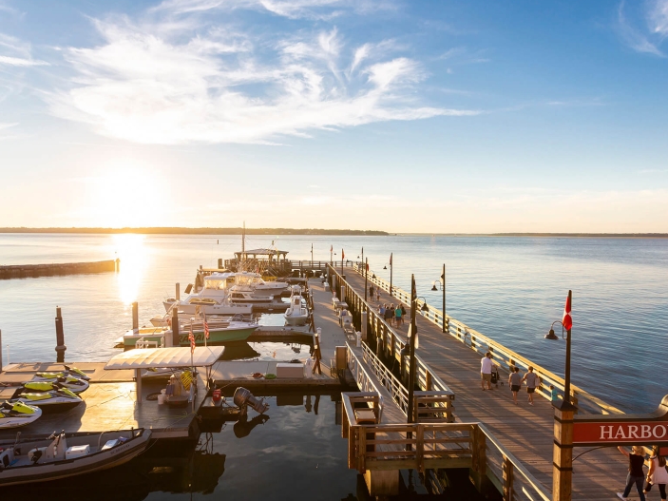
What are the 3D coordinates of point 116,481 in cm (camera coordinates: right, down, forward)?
(-760, 808, 1633)

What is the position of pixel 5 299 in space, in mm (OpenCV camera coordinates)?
(-43211, 6571, 61182)

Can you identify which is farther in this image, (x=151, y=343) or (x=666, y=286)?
(x=666, y=286)

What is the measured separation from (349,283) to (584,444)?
49156mm

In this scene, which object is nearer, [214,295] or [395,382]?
[395,382]

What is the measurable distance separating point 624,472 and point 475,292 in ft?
201

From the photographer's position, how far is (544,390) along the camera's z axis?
18.2 metres

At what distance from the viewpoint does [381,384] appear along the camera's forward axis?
66.6 ft

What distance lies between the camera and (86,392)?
71.6ft

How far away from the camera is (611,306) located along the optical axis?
57.6m

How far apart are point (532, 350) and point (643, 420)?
1208 inches

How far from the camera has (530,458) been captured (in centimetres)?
1267

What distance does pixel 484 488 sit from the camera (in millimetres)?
13096

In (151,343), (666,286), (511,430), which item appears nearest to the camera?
(511,430)

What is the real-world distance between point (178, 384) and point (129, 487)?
5219 mm

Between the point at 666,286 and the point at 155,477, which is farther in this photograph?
the point at 666,286

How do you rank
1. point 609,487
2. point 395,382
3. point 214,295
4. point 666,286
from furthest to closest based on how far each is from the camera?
point 666,286, point 214,295, point 395,382, point 609,487

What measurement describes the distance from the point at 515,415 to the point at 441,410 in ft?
8.57

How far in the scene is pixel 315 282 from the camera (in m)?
70.3

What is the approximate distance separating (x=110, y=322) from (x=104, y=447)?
34.6 m

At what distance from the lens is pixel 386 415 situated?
16.7 m

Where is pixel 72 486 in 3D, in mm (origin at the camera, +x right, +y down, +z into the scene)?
(-8851, 7994, 15798)

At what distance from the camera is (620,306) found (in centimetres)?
5734
